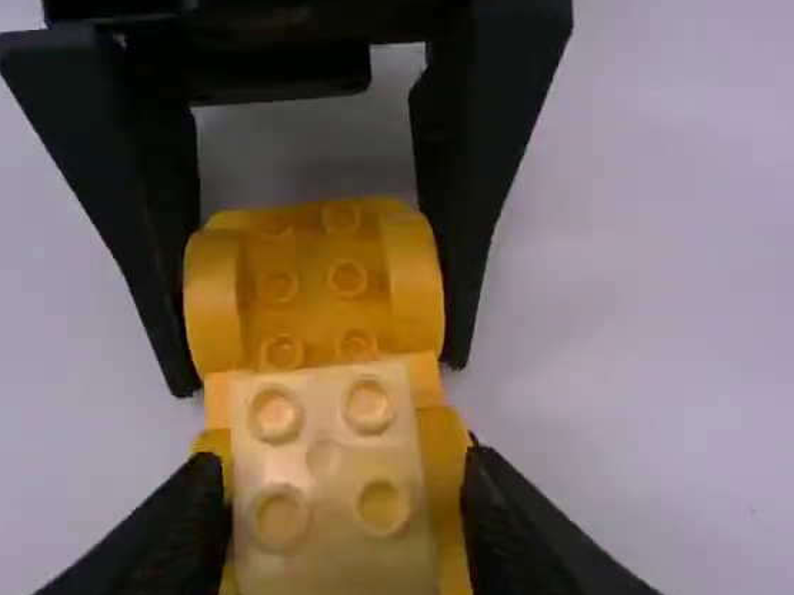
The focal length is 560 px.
what's the side-to-side gap from the fingers to the flat-faced yellow plastic block seen at x=333, y=537
Tell me briefly. Roughly 2mm left for the flat-faced yellow plastic block seen at x=333, y=537.
What's the vertical misalignment between the gripper heading and the flat-faced yellow plastic block seen at x=333, y=537, seen in the wrist cam? Tell me briefly. About 9mm down.
